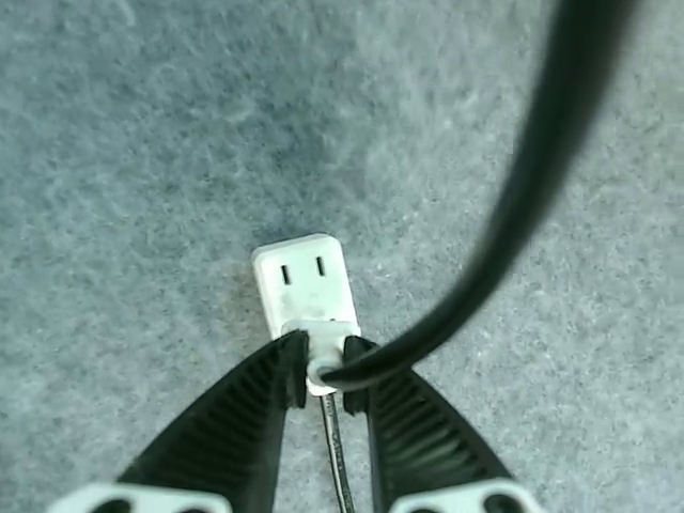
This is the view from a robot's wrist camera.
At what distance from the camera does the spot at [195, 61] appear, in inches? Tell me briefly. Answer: 6.2 in from the camera.
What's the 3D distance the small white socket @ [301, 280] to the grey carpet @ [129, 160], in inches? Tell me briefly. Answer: About 2.6 in.
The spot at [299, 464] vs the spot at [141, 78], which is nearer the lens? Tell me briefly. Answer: Closer: the spot at [141, 78]
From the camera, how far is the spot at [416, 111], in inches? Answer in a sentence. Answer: The camera is 7.2 in from the spot at [416, 111].
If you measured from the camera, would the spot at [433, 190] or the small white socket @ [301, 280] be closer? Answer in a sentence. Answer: The nearer one is the small white socket @ [301, 280].
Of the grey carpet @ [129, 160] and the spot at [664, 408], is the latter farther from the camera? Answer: Yes
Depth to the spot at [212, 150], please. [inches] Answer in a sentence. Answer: The depth is 6.4 in.
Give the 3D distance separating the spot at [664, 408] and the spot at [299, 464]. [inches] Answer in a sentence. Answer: That's roughly 7.2 in.
